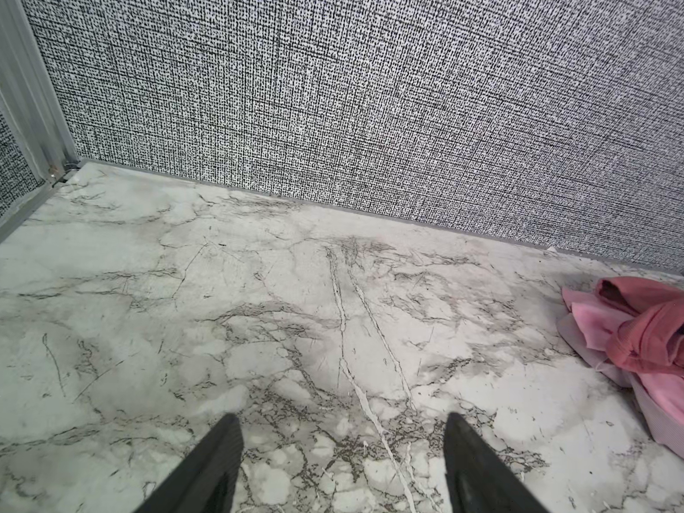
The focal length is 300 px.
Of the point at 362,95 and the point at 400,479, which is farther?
the point at 362,95

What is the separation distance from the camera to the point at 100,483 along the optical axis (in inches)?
7.54

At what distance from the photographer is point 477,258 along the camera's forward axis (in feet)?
1.539

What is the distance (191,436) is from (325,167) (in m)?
0.364

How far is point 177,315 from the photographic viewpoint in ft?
0.922

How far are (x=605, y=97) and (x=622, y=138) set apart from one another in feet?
0.272

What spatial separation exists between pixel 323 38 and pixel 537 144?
0.349 meters

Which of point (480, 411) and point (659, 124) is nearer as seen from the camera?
point (480, 411)

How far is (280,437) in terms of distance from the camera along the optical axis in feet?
0.776

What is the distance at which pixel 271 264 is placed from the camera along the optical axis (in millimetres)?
354

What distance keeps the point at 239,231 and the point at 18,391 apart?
0.231 metres

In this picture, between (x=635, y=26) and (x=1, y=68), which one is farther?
(x=635, y=26)

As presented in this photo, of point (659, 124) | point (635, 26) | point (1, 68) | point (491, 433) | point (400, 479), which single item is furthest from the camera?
point (659, 124)

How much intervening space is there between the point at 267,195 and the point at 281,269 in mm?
137

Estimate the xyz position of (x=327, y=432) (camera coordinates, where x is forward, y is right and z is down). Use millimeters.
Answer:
(248, -13, 139)

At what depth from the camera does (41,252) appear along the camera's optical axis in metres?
0.287

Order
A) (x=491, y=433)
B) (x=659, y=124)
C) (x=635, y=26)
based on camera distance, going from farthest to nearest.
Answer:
(x=659, y=124) > (x=635, y=26) > (x=491, y=433)

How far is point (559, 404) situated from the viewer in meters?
0.329

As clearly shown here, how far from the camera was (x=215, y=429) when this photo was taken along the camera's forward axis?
8.2 centimetres

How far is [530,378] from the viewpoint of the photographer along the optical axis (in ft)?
1.122

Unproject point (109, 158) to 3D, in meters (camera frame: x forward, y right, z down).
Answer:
(0.422, -0.337, -0.132)

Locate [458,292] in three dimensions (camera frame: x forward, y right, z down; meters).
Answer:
(0.407, 0.159, 0.046)

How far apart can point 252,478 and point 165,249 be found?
23.6 cm
